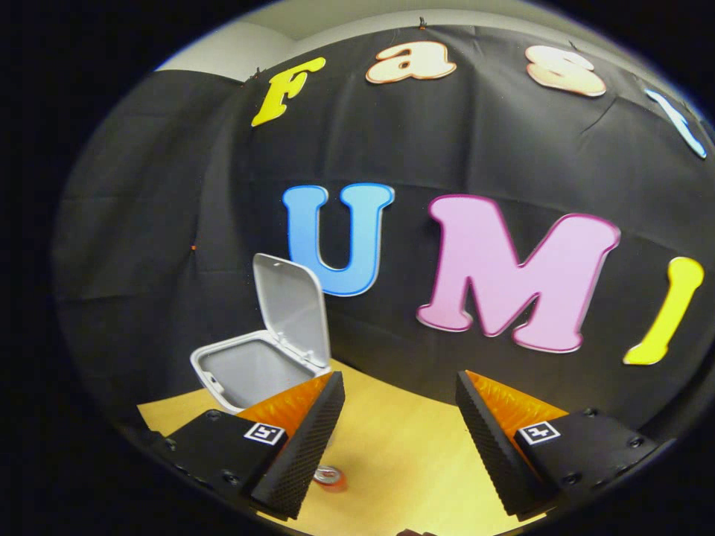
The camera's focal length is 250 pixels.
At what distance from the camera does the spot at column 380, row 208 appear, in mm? 473 millimetres
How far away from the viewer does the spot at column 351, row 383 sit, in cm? 66.6 centimetres
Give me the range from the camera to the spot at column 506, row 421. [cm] 6.5 centimetres
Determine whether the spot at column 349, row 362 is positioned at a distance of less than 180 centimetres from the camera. Yes
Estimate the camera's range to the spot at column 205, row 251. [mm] 730 millimetres
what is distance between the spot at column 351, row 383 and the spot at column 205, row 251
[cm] 70.9 centimetres
